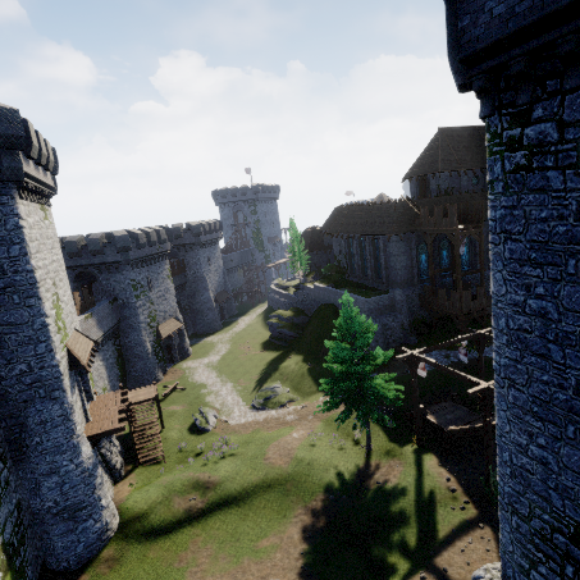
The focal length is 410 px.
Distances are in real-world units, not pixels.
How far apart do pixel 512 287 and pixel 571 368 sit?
2094mm

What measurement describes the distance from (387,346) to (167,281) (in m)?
29.7

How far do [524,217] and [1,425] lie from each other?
25.0 metres

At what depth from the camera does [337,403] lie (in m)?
26.1

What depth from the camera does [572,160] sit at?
7.17m

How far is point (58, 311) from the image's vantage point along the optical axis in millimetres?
24958

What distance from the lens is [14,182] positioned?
21.2m

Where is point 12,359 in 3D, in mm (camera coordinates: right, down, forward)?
(-13533, 3425, 21699)

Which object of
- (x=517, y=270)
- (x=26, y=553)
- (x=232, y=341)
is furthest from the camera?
(x=232, y=341)

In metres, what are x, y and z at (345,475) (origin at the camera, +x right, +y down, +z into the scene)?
(3.58, 11.74, 25.62)

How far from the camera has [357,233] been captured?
157 ft

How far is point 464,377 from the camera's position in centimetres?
2120

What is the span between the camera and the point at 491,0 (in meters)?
7.68

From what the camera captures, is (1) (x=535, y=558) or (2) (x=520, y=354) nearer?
(2) (x=520, y=354)

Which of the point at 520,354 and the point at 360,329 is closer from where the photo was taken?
the point at 520,354

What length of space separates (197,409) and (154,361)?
11546 millimetres

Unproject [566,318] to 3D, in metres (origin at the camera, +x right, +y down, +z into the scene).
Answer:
(5.68, 0.58, 7.86)

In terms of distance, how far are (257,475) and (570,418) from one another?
2286 cm

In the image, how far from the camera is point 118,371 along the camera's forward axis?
1792 inches

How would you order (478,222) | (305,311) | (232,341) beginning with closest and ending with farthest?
(478,222) < (305,311) < (232,341)

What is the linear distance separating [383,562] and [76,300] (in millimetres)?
32580

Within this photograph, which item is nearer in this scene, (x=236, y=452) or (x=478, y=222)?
(x=236, y=452)

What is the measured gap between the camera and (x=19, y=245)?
69.5ft
